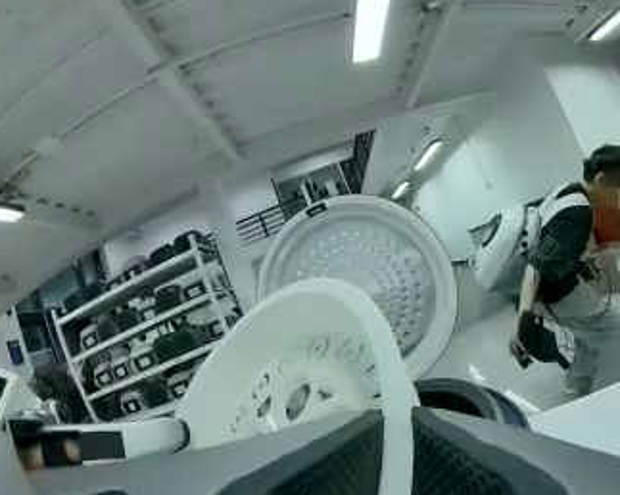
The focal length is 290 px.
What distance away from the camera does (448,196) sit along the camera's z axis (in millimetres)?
4273

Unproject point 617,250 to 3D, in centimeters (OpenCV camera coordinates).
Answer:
(258.3, -1.7, 158.5)

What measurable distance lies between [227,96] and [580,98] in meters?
3.460

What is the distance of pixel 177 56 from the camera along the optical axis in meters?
1.804

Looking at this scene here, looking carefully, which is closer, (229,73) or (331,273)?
(331,273)

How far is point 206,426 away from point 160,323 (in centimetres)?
312.5

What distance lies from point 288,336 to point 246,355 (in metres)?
0.042

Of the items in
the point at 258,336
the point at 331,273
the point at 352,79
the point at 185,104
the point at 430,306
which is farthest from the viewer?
the point at 352,79

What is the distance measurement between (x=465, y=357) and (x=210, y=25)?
3.192 meters

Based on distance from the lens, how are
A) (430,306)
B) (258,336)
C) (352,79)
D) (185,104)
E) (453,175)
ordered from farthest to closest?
(453,175) → (352,79) → (185,104) → (430,306) → (258,336)

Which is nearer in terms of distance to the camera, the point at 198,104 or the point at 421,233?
the point at 421,233

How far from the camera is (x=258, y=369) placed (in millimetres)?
209

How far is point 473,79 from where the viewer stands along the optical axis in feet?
9.499

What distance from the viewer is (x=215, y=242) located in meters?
3.204

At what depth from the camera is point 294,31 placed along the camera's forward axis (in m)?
1.928

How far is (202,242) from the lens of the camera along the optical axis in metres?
2.918

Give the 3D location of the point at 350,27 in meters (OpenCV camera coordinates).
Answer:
(0.212, -1.716, 1.987)

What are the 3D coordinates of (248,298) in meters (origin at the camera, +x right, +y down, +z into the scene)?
(-0.647, 0.520, 3.090)

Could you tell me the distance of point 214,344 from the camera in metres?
2.665

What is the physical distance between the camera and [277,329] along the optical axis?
0.195 metres

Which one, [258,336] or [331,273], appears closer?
[258,336]

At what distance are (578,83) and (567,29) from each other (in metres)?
0.736

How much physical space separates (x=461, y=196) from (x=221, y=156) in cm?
339.0
